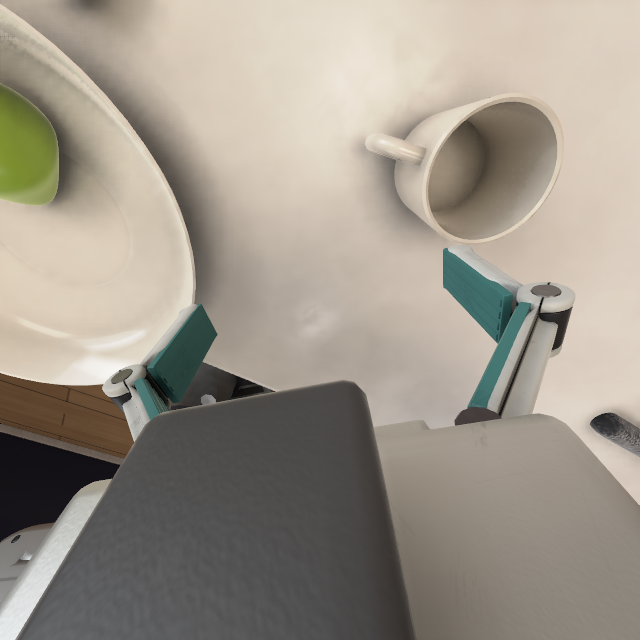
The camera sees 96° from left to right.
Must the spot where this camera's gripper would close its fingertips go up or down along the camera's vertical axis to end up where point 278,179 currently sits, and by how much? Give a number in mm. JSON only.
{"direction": "up", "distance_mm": 120}

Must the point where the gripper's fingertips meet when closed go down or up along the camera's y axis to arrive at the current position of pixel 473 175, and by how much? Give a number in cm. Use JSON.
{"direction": "up", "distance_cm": 12.1}

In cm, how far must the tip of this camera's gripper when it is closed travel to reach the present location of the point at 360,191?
16.0

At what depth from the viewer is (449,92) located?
0.787ft

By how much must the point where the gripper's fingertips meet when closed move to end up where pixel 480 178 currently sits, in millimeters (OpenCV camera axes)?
(151, -118, 95)

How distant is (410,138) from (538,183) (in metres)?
0.104

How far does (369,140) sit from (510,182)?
12.1 cm

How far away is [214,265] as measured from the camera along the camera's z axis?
32.0 cm

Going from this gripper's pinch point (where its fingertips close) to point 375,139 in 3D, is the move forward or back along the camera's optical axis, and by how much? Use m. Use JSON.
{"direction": "forward", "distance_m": 0.025}

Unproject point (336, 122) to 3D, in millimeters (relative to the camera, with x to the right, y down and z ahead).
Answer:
(15, -174, 250)

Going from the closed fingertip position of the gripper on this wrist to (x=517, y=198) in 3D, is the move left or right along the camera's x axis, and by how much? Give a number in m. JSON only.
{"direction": "right", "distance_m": 0.150}

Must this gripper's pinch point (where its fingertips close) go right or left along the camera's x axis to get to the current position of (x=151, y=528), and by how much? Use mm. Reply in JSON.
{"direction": "left", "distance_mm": 16}

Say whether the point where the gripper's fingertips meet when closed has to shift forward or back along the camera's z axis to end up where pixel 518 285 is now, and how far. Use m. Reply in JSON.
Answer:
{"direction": "back", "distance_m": 0.060}

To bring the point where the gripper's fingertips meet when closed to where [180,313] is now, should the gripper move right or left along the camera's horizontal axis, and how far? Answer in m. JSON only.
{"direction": "left", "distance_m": 0.082}

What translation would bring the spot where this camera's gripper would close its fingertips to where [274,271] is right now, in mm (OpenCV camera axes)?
(-53, -40, 152)

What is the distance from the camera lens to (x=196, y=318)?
0.164 metres

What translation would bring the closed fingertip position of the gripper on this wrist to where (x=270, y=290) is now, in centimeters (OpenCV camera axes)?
(-5.9, -2.0, 16.5)

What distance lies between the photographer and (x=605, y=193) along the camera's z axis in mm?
283

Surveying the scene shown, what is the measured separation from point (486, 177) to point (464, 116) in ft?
0.361

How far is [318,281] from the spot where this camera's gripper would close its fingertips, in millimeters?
162
